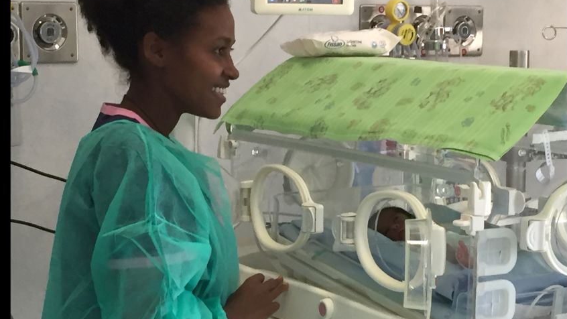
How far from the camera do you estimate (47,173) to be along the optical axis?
1.96m

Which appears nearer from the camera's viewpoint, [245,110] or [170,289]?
[170,289]

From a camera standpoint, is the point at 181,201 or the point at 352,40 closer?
the point at 181,201

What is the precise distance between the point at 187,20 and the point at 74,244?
40cm

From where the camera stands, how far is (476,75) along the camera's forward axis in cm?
136

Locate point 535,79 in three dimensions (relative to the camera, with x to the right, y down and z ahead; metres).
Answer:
(0.36, -0.12, 1.26)

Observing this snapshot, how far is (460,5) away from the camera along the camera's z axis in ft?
8.26

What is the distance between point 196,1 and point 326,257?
1.62ft

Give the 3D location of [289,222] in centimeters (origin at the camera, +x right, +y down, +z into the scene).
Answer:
(1, 12, 164)

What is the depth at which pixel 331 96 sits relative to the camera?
1.55m

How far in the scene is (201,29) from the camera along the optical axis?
141cm

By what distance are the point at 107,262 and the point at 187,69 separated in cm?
35

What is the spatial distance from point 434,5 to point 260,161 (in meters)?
0.95

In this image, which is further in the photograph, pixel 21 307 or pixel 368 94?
pixel 21 307

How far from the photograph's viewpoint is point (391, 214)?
5.37 ft

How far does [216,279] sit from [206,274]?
29mm

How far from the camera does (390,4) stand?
2281 mm

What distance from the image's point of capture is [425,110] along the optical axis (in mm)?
1347

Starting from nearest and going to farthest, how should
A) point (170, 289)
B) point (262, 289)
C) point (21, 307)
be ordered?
1. point (170, 289)
2. point (262, 289)
3. point (21, 307)

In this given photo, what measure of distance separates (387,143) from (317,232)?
21 centimetres

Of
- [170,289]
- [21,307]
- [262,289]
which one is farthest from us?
[21,307]

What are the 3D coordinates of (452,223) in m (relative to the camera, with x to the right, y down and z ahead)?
(0.25, 0.09, 1.26)

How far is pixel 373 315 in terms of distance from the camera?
4.50ft
